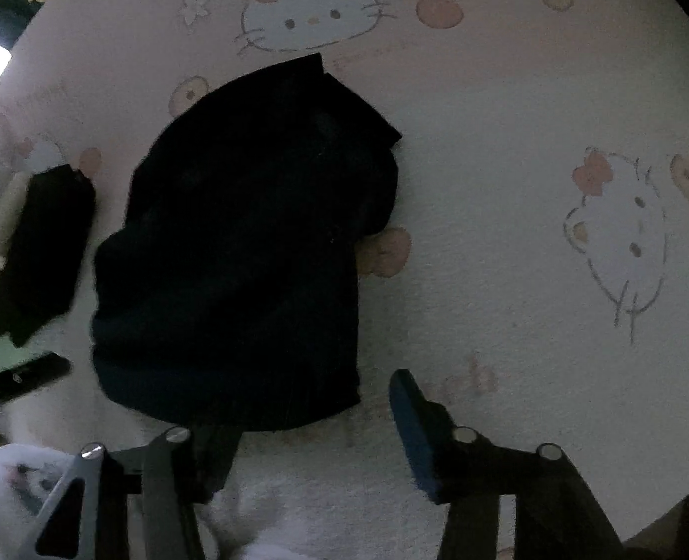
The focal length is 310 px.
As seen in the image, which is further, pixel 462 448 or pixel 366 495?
pixel 366 495

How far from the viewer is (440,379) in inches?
5.98

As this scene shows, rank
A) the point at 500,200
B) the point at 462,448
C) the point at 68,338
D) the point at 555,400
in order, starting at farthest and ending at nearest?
the point at 68,338 > the point at 500,200 > the point at 555,400 > the point at 462,448

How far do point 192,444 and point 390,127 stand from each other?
0.247 m

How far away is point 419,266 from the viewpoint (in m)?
0.181

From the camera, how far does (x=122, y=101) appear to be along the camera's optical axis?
0.298m

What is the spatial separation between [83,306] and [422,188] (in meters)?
0.393

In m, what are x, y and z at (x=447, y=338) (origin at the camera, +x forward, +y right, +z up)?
(0.159, 0.057, -0.031)

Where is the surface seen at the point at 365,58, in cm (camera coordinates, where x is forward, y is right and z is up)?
(29.3, 3.0, 26.2)

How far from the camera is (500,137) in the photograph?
0.204 metres

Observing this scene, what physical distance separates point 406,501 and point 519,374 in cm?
9.0

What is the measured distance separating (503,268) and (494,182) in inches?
2.63

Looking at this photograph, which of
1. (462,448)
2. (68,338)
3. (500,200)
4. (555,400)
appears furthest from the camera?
(68,338)

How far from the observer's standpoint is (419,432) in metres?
0.077

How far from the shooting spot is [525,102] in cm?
21.2

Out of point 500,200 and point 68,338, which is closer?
point 500,200

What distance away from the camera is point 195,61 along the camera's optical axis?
0.938 feet

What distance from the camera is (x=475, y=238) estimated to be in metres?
0.178

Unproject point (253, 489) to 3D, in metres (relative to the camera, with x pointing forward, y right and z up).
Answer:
(0.150, -0.053, -0.129)

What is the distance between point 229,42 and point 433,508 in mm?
490

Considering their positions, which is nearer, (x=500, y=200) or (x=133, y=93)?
(x=500, y=200)

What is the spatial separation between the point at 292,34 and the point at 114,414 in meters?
0.465

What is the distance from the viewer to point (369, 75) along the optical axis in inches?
11.04
